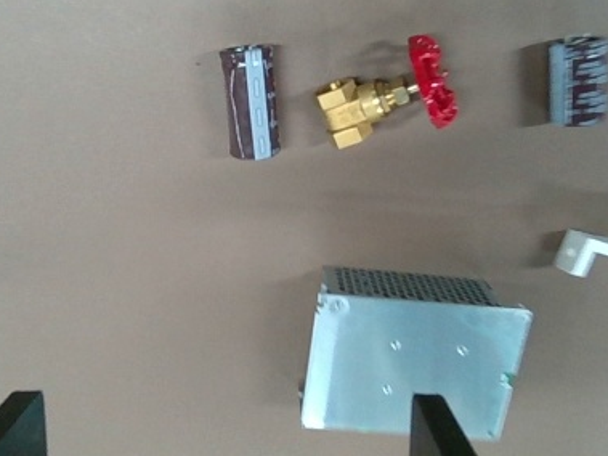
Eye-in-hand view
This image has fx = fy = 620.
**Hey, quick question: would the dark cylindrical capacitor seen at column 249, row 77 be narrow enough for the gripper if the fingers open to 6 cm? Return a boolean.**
true

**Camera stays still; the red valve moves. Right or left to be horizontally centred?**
left

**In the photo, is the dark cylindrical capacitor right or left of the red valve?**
left

